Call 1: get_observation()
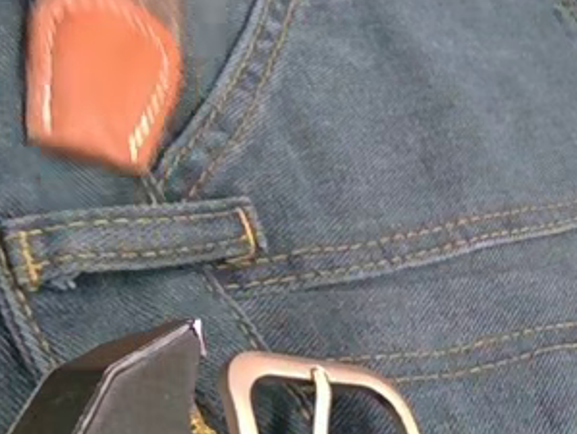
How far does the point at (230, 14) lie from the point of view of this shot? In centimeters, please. Approx. 22.1 cm.
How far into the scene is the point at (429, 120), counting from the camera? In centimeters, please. Approx. 23.2 cm.
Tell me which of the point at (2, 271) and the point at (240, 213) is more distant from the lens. The point at (240, 213).
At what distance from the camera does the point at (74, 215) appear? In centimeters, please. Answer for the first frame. Approx. 15.6 cm.
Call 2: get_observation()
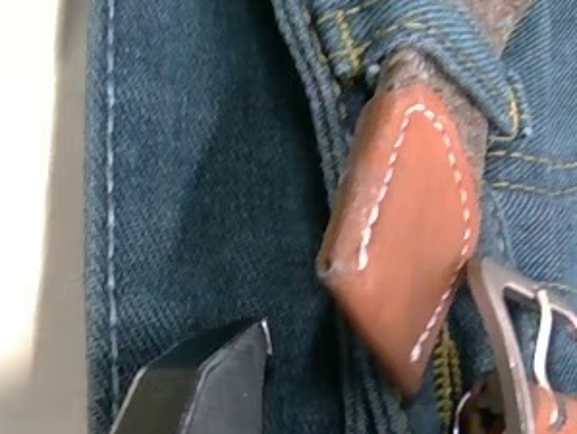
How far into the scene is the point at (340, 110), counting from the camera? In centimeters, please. Approx. 11.3 cm.
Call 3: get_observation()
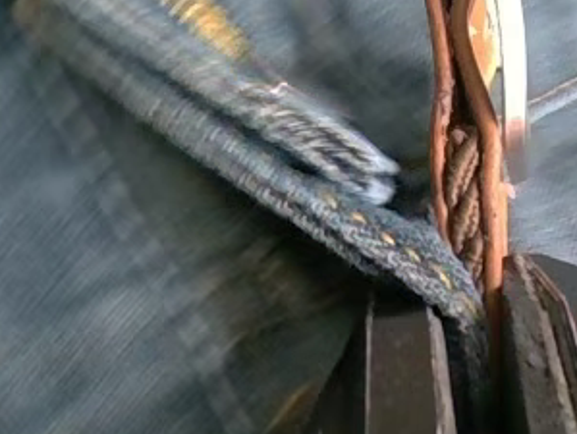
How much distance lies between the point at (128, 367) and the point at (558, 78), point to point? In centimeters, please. Approx. 8.7 cm.
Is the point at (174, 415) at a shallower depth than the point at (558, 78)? Yes.
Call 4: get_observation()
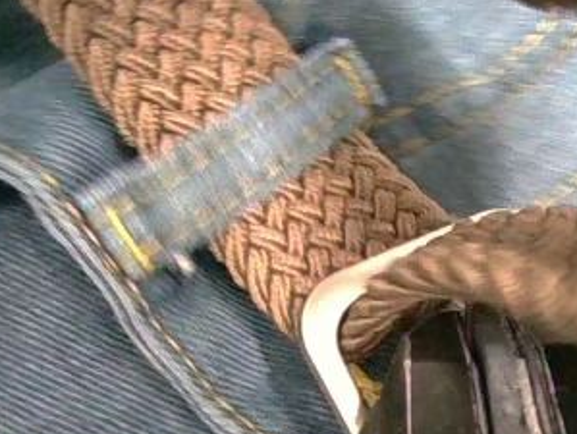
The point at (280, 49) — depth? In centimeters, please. Approx. 11.5 cm.
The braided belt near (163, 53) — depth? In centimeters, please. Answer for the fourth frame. Approx. 11.2 cm.
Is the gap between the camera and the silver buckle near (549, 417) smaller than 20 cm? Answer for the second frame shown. Yes.
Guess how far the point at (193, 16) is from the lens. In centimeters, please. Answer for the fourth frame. Approx. 11.5 cm.
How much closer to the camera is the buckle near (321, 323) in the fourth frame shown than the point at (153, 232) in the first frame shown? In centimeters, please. 6.6 cm.
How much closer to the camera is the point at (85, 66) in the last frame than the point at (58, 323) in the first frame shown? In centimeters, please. 3.4 cm.
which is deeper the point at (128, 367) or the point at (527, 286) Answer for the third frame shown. The point at (128, 367).
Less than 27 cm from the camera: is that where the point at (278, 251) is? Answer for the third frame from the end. Yes.
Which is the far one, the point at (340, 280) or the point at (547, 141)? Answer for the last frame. The point at (547, 141).
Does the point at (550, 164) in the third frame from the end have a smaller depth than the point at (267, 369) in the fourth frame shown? No.
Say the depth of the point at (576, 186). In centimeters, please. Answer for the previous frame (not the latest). Approx. 12.2 cm.
